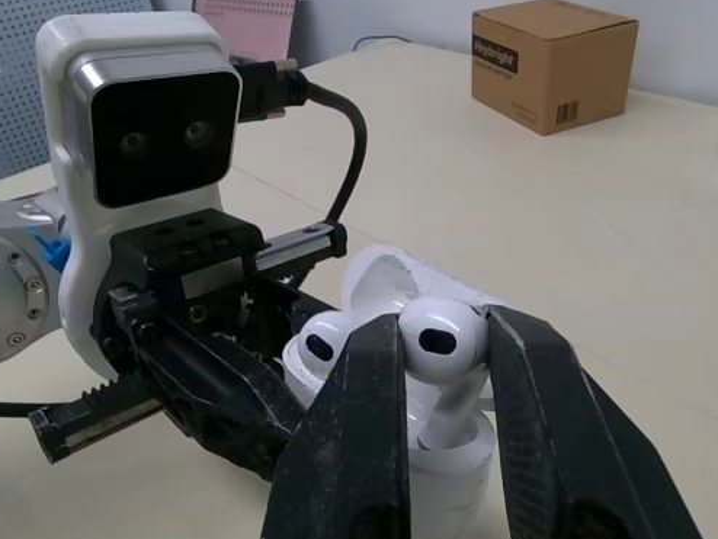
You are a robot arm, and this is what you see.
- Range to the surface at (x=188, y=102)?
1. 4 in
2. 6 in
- 2
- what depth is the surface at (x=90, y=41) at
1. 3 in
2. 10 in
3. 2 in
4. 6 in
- 4
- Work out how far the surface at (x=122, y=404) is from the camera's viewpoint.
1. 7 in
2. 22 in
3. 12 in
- 1
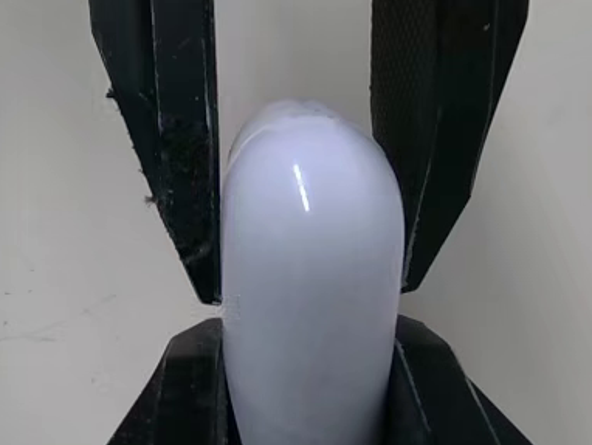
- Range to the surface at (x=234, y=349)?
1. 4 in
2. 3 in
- 2
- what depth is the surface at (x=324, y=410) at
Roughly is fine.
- 3 in
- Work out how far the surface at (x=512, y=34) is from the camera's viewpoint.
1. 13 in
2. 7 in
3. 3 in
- 3
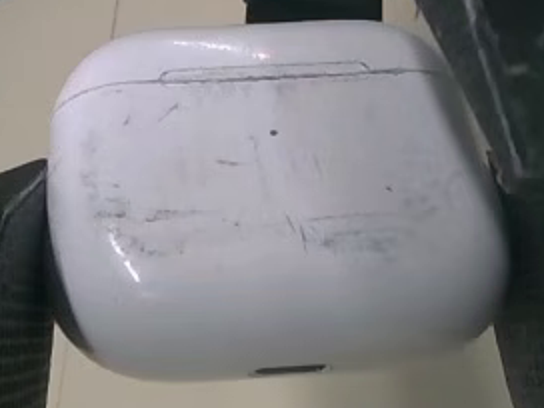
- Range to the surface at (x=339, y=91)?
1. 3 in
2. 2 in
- 1
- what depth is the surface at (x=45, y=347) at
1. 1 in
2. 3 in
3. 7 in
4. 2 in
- 2
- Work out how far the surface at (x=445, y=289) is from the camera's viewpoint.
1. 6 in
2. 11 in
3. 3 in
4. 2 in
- 3
